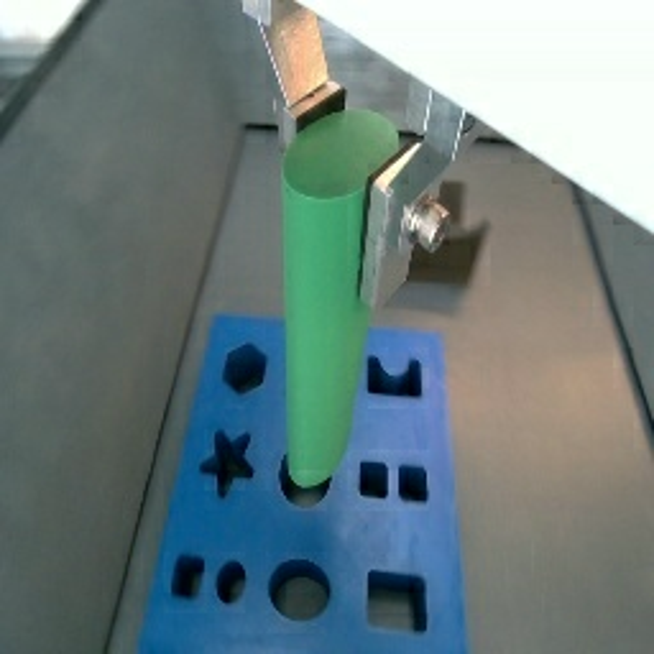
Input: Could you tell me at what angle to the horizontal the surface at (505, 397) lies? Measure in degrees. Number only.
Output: 0
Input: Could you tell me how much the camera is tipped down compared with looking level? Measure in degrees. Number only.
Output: 53
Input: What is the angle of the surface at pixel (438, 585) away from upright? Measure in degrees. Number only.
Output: 89
